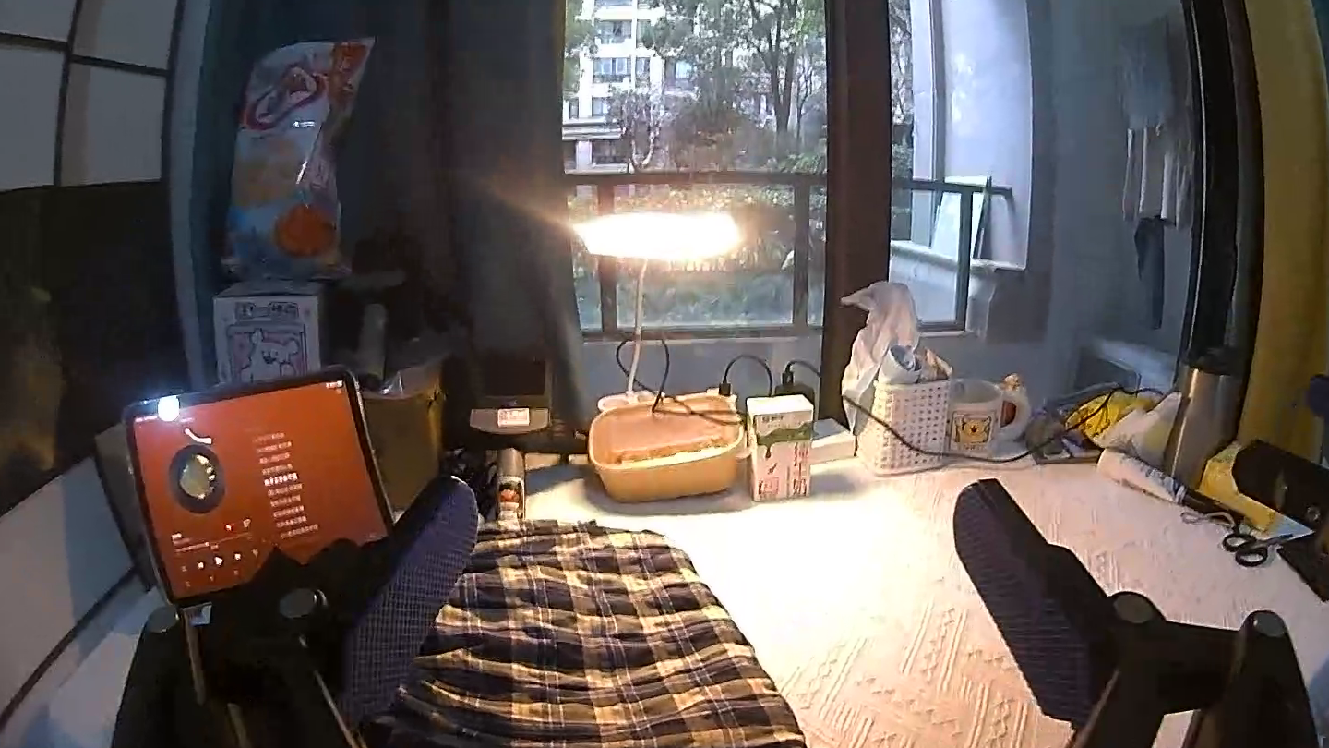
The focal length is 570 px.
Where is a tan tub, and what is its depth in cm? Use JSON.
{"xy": [665, 455], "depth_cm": 57.6}
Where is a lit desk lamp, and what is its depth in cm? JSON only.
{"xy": [657, 236], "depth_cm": 52.7}
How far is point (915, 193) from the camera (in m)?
2.384
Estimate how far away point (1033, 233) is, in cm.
216.1
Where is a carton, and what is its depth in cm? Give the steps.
Location: (775, 458)
Edges: (748, 448), (810, 446)
Size in the image = sqrt((810 - 748)^2 + (448 - 446)^2) = 62 px
Actual size ≈ 6.6 cm
Distance from the camera = focal length * actual size / size in the image = 570 * 6.6 / 62 = 60.7 cm
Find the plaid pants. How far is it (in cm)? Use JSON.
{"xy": [581, 663], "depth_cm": 30.1}
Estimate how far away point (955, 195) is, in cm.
233.5
